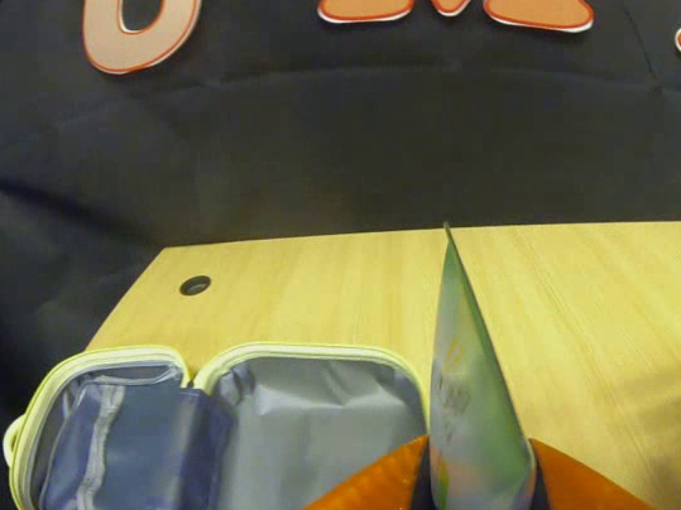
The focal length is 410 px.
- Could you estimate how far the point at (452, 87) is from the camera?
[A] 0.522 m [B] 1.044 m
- A
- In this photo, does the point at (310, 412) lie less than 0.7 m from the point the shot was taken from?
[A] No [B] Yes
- B
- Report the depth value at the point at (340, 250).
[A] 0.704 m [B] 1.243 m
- A
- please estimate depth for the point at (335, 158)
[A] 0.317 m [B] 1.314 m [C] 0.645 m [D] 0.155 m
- C
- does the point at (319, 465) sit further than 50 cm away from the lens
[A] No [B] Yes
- A
